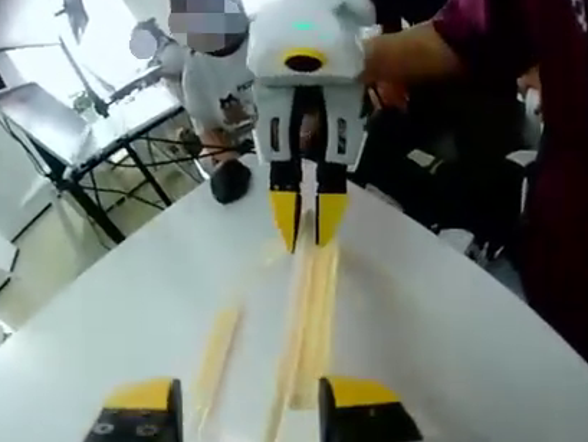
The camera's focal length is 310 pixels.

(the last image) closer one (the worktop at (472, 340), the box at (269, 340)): The worktop.
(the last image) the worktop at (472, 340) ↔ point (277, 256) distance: 0.231 m.
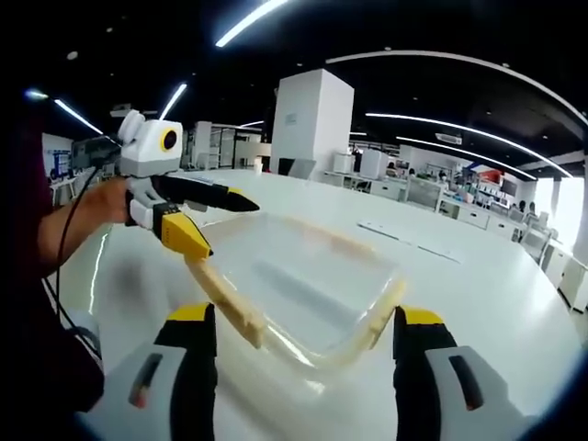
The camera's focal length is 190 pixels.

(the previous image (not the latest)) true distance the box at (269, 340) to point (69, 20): 1.572 m.
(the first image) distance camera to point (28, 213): 3.109 m.
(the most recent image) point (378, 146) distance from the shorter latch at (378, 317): 6.576 m.
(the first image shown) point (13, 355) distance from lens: 0.364 m.
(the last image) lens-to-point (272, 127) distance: 3.652 m.
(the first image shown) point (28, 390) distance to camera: 0.291 m.
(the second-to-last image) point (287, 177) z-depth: 0.222 m.
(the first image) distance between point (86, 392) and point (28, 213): 4.562 m.
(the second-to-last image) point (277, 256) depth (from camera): 0.351 m.
